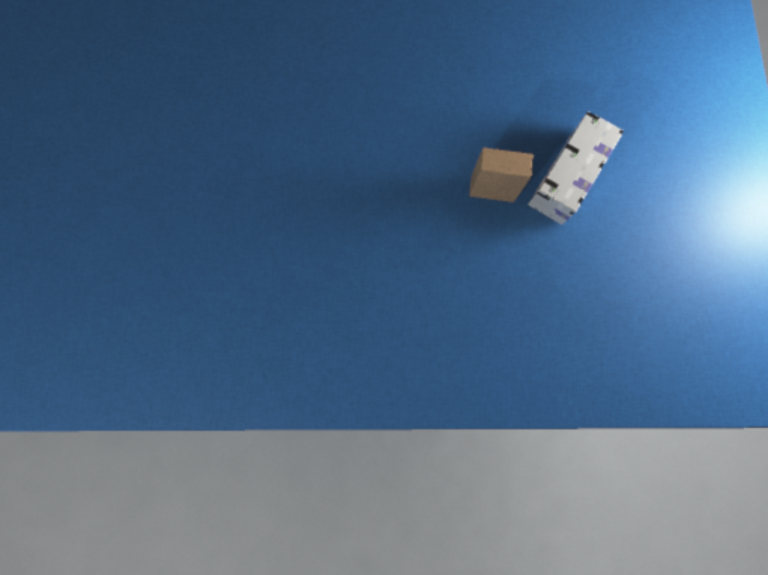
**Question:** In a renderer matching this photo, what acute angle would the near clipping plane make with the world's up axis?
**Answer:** 80 degrees

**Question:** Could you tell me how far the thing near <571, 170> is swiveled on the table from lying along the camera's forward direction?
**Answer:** 32 degrees

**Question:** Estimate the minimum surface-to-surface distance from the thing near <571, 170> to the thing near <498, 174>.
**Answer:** 21 mm

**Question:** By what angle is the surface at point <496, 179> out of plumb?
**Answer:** 1 degree

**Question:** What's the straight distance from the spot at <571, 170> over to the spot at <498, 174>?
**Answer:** 112 mm

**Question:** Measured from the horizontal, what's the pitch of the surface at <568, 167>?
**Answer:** 0 degrees

